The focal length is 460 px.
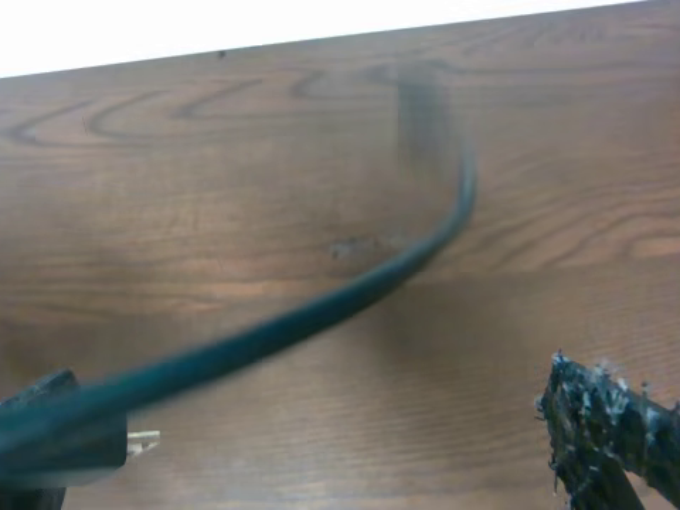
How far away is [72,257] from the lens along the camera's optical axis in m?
0.427

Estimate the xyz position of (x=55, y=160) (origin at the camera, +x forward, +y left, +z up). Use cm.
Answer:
(48.6, 31.7, 10.5)

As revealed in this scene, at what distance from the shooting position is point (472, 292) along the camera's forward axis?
41.6cm

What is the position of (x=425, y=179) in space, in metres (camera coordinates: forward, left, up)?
(0.476, -0.086, 0.077)

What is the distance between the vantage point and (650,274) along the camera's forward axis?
42.9 cm

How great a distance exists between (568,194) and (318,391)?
1.023ft

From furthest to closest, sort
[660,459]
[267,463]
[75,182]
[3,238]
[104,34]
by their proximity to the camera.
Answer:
[104,34], [75,182], [3,238], [267,463], [660,459]

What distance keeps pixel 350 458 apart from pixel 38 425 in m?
0.307

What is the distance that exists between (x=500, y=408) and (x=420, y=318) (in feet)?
0.307

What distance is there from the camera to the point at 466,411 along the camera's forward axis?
1.205 ft

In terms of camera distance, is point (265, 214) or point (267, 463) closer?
point (267, 463)

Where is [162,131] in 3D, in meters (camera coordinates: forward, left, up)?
(0.507, 0.203, 0.141)

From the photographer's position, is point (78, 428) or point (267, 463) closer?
point (78, 428)

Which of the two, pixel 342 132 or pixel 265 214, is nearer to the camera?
pixel 265 214

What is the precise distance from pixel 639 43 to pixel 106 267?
662 mm

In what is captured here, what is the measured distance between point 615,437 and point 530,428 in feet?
1.049

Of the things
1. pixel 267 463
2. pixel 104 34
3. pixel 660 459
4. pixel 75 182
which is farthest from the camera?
pixel 104 34

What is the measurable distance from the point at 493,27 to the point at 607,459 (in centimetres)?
62.3

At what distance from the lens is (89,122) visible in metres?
0.513

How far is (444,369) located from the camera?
0.383m

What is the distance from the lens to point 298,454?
0.349 metres

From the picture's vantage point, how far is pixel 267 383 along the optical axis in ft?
1.226

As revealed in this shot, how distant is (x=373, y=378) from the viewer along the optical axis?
1.240ft
